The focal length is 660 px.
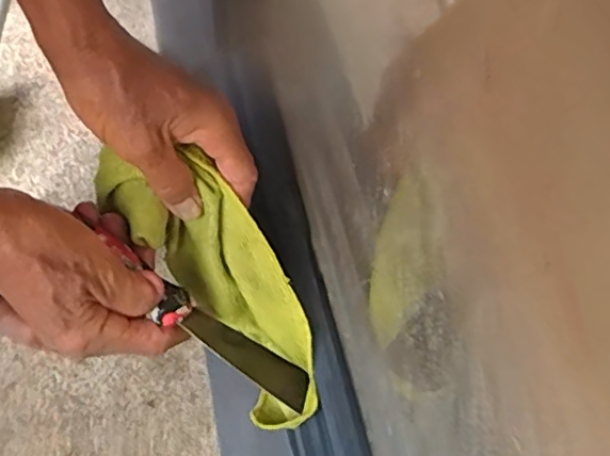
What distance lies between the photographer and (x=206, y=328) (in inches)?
15.96

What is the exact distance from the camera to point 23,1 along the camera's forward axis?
34.0 centimetres

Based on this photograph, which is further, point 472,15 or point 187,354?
point 187,354

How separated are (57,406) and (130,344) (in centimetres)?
39.9

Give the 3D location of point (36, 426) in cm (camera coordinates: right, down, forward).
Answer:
(-28.8, 21.4, 70.3)

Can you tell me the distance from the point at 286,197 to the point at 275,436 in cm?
17.1

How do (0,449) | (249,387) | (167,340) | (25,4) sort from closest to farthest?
(25,4), (167,340), (249,387), (0,449)

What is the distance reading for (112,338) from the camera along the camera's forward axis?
0.37 m

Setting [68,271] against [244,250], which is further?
[244,250]

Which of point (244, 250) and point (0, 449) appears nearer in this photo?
point (244, 250)

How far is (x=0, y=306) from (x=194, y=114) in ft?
1.56

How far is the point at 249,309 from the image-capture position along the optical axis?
43.3 cm

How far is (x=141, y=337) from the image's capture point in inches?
15.06

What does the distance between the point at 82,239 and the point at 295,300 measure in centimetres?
14.1

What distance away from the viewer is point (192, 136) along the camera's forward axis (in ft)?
1.25

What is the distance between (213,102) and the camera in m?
0.38

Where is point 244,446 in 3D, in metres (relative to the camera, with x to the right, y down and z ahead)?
(-0.041, 0.150, 0.448)

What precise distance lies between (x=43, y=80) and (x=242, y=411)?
28.73 inches

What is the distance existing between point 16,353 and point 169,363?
177mm

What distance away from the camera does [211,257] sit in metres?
0.42

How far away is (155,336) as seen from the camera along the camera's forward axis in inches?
15.29

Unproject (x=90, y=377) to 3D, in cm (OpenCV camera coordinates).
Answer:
(-23.9, 16.7, 72.9)

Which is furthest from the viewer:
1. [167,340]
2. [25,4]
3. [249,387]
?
[249,387]
